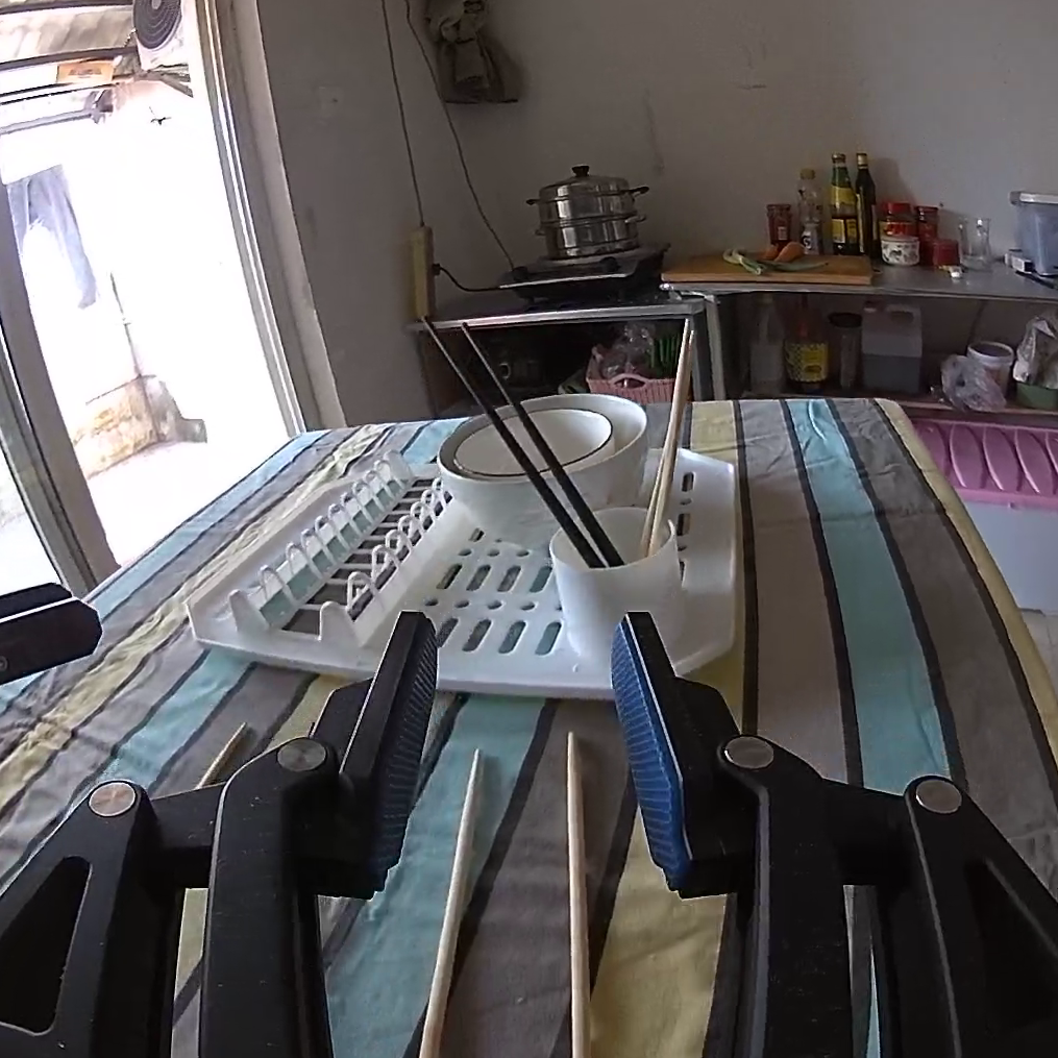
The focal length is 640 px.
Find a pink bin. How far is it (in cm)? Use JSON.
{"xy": [1035, 493], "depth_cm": 98.9}
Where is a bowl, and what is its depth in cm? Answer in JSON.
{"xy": [502, 508], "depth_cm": 41.6}
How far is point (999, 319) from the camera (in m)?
1.274
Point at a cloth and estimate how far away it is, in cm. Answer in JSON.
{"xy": [473, 70], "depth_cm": 155.7}
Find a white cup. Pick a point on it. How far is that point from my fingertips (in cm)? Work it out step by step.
Where the fingertips would meet: at (523, 648), depth ≈ 12.9 cm
White cup: at (595, 597), depth ≈ 31.5 cm
Forward = object depth − fingertip depth = 31.5 − 12.9 = 18.6 cm
Right of the fingertips ≈ 3.8 cm
Down from the fingertips ≈ 2.6 cm
Total distance = √(forward² + right² + down²) = √(18.6² + 3.8² + 2.6²) = 19.2 cm
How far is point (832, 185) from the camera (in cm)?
133.0
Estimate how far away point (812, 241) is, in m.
1.409
